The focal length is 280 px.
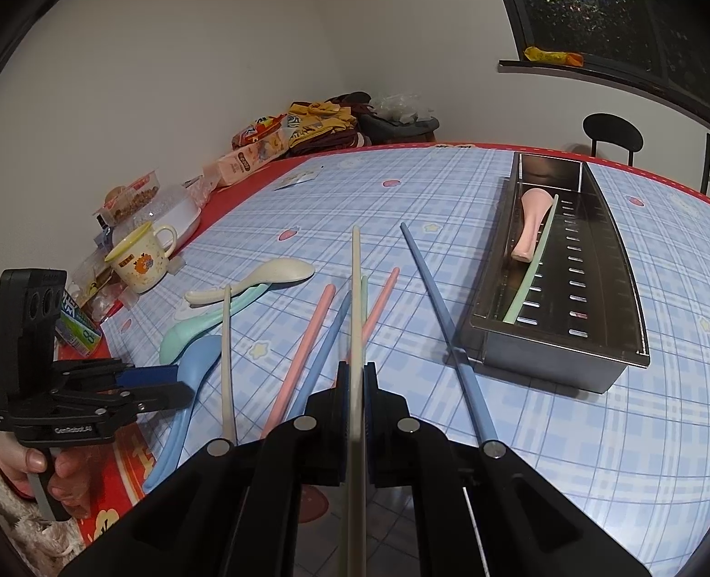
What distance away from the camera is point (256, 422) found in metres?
0.154

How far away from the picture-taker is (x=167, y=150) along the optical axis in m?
0.624

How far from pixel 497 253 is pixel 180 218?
19.76 inches

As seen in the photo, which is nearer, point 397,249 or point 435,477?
point 435,477

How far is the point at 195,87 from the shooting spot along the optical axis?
2.019 ft

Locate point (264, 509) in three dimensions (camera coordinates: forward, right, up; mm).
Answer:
(44, -20, -47)

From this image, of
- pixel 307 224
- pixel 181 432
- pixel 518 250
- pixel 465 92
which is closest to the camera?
pixel 181 432

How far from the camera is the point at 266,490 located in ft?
0.166

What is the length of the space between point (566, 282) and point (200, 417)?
285 mm

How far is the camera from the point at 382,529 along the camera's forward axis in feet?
0.303

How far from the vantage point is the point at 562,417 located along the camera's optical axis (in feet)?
0.341

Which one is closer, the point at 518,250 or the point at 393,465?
the point at 393,465

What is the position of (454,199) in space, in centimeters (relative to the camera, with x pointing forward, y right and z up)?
(29.7, 11.4, 10.2)

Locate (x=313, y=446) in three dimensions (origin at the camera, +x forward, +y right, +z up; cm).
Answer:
(7.2, -1.2, -4.6)

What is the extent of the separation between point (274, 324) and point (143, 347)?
0.608 feet

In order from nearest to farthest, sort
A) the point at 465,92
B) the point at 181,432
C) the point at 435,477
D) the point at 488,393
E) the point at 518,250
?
the point at 435,477 < the point at 488,393 < the point at 181,432 < the point at 518,250 < the point at 465,92

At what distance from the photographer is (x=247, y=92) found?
30.40 inches

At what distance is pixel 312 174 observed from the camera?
51.4 cm

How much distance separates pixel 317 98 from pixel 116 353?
1223 mm

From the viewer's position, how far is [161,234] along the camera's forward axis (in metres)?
0.374

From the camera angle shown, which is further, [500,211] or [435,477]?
[500,211]

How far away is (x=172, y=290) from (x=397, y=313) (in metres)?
0.312

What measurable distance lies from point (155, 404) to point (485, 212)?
33.1 cm
